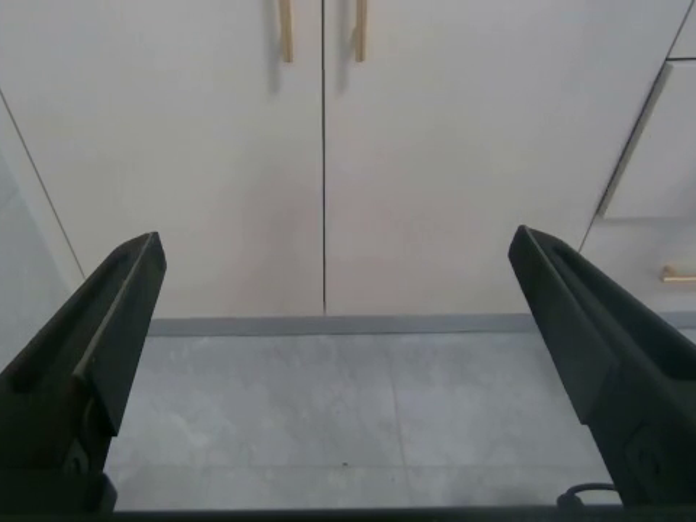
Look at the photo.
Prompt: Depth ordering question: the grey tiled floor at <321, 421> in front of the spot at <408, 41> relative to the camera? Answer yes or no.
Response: No.

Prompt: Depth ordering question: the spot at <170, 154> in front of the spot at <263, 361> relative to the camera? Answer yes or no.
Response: Yes.

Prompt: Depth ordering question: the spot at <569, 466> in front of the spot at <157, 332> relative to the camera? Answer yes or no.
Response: Yes.

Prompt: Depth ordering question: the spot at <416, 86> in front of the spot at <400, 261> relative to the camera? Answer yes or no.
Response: Yes.

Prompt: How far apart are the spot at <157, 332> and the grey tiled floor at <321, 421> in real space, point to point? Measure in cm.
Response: 37.0

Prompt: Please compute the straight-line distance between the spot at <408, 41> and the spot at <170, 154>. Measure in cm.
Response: 33.0

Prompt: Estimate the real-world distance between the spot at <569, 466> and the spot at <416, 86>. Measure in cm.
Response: 63.9

